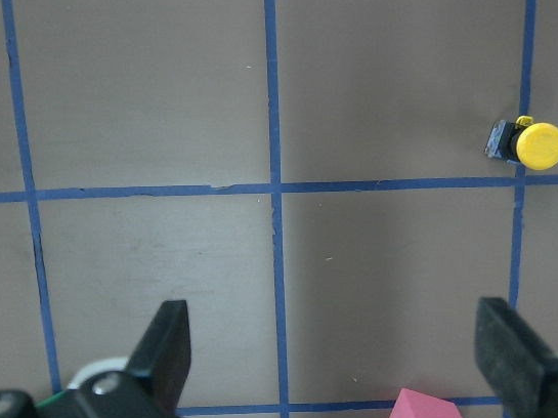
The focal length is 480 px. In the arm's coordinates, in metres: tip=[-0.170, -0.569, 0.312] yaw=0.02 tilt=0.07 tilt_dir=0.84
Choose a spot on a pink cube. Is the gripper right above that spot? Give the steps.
Pink cube: at (420, 416)
Spot straight below the gripper: (301, 183)
Gap right in the image: about 0.108 m
Gap up in the image: about -0.221 m
Image right, in the arm's axes = (cos(yaw), sin(yaw)) = (cos(0.02), sin(0.02)) = (1.000, 0.020)
Image up, in the arm's axes = (-sin(yaw), cos(yaw)) = (-0.020, 1.000)
Move = gap right * image right + gap up * image up = 0.108 * (1.000, 0.020) + (-0.221) * (-0.020, 1.000) = (0.112, -0.219) m
Target = tip + move = (-0.170, -0.569) + (0.112, -0.219) = (-0.058, -0.788) m
Distance to move = sqrt(0.112^2 + (-0.219)^2) = 0.246 m
Lined up (within 0.02 m)? 0.246 >= 0.02, so no
